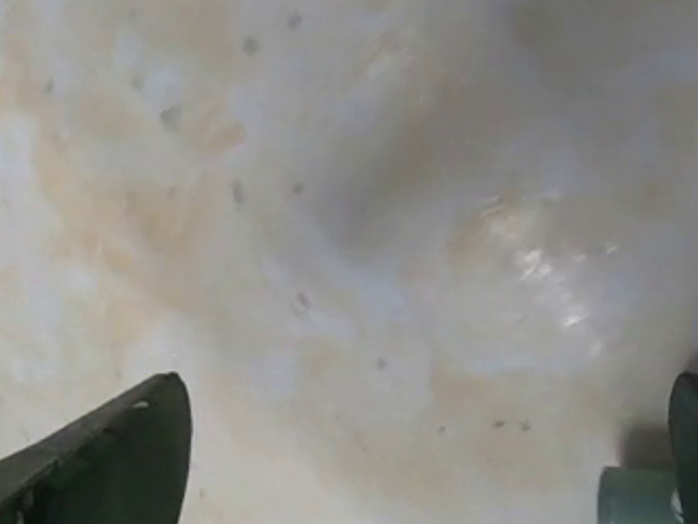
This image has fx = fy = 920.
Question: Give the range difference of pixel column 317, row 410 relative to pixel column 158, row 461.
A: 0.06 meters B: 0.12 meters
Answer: A

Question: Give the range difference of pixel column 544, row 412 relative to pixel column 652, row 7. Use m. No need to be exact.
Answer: 0.05 meters

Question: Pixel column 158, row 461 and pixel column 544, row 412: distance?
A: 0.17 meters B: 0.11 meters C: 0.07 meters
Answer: C

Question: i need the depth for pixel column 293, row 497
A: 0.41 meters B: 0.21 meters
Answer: B

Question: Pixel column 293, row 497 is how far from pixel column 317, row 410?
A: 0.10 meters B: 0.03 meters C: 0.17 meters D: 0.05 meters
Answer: B

